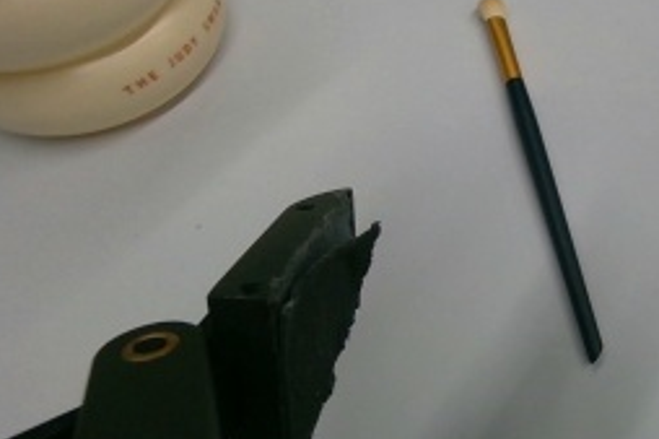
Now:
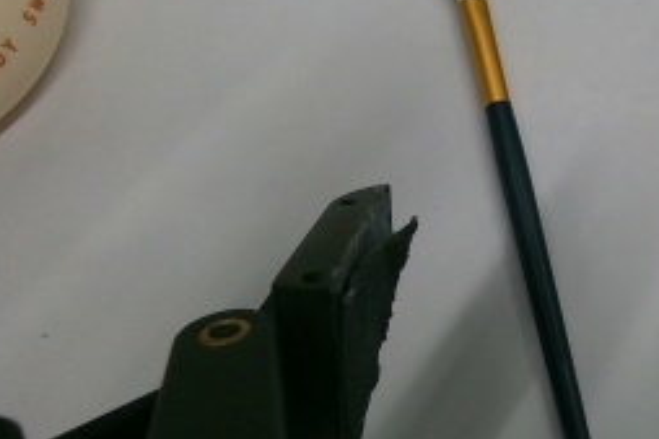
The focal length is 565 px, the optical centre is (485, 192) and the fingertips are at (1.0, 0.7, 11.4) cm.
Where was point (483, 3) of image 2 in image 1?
[503, 22]
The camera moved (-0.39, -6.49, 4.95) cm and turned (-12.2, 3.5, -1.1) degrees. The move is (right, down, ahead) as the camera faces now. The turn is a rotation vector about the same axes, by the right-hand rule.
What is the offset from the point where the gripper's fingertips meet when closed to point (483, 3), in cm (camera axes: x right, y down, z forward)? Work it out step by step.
In image 1: (503, 22)
Lens distortion: small
With the camera's turn undone = (503, 22) rotated by (12.2, -3.5, 1.1) degrees = (473, -120)
Disparity in y = -120 - 3 = -123 px
Pixels from centre = -120 - 192 = -312 px
Depth = (focal length × move down - pixels from centre × move ahead) / disparity = (565 × (-6.49) - (-312) × 4.95) / (-123) = (-3666.85 - (-1544.4)) / (-123) = -2122.45 / (-123) = 17.3 cm
Right of the camera = (x - centre x) × depth / focal length = (483 - 485) × 17.3 / 565 = -0.1 cm
Down from the camera = (y - centre y) × depth / focal length = (3 - 192) × 17.3 / 565 = -5.8 cm
From the fingertips = (right, down, depth) - fingertips = (-0.1, -5.8, 17.3) - (1.0, 0.7, 11.4) = (-1.1, -6.5, 5.9) cm
Between the fingers? no
